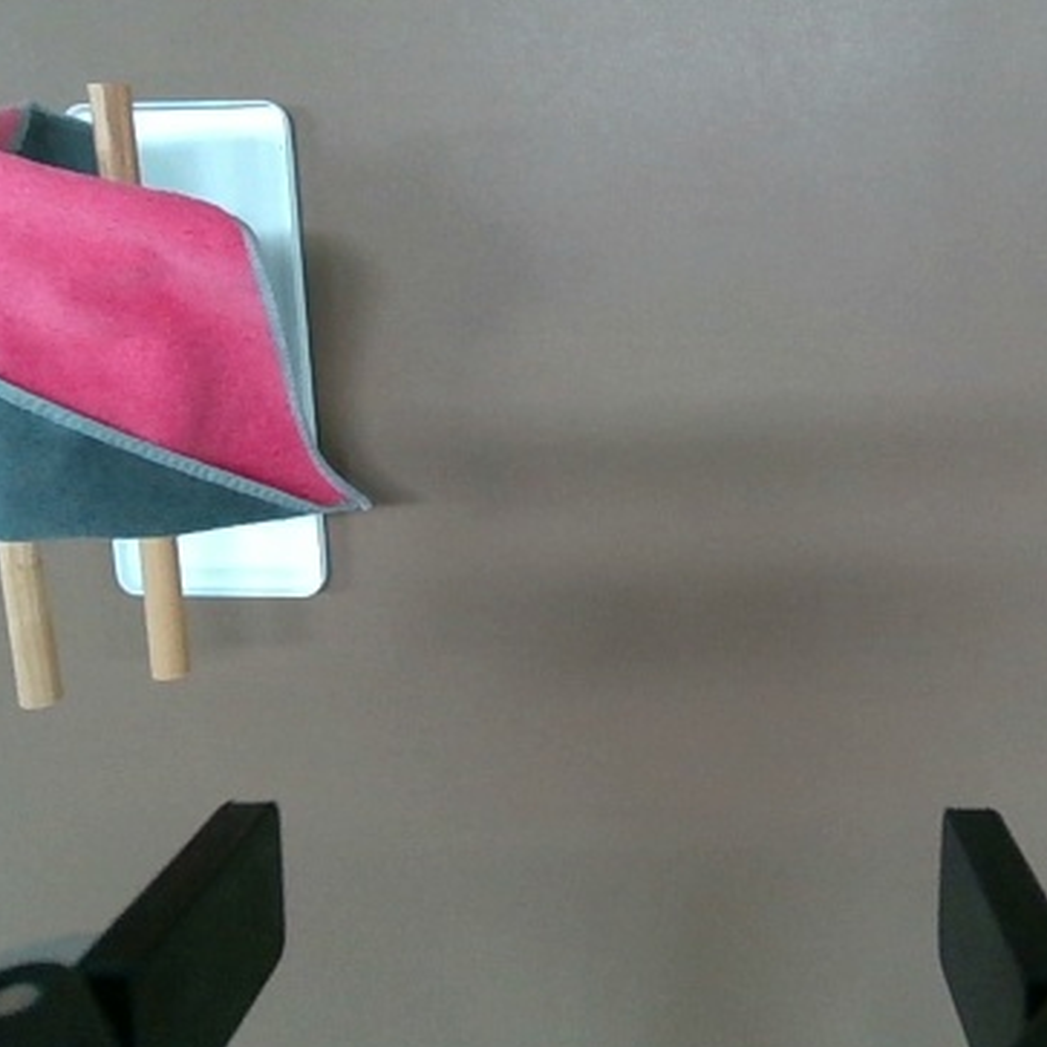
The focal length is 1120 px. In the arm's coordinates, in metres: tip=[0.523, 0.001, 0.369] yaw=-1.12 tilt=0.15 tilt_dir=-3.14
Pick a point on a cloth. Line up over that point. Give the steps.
Cloth: pixel (111, 344)
Where the gripper would land: (716, 361)
Error right in the picture ~ -0.225 m
Error up in the picture ~ 0.030 m
Picture right, in the arm's axes = (cos(yaw), sin(yaw)) = (cos(-1.12), sin(-1.12)) = (0.436, -0.900)
Picture up, in the arm's axes = (-sin(yaw), cos(yaw)) = (0.900, 0.436)
Move = error right * picture right + error up * picture up = -0.225 * (0.436, -0.900) + 0.030 * (0.900, 0.436) = (-0.071, 0.216) m
Target = tip + move = (0.523, 0.001) + (-0.071, 0.216) = (0.452, 0.217) m
Distance to move = sqrt((-0.071)**2 + 0.216**2) = 0.227 m
Lined up already (within 0.02 m)? 0.227 >= 0.02, so no
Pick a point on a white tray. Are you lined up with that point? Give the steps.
White tray: pixel (220, 151)
Where the gripper would land: (716, 361)
Error right in the picture ~ -0.229 m
Error up in the picture ~ 0.103 m
Picture right, in the arm's axes = (cos(yaw), sin(yaw)) = (cos(-1.12), sin(-1.12)) = (0.436, -0.900)
Picture up, in the arm's axes = (-sin(yaw), cos(yaw)) = (0.900, 0.436)
Move = error right * picture right + error up * picture up = -0.229 * (0.436, -0.900) + 0.103 * (0.900, 0.436) = (-0.007, 0.251) m
Target = tip + move = (0.523, 0.001) + (-0.007, 0.251) = (0.516, 0.252) m
Distance to move = sqrt((-0.007)**2 + 0.251**2) = 0.251 m
Lined up (within 0.02 m)? 0.251 >= 0.02, so no
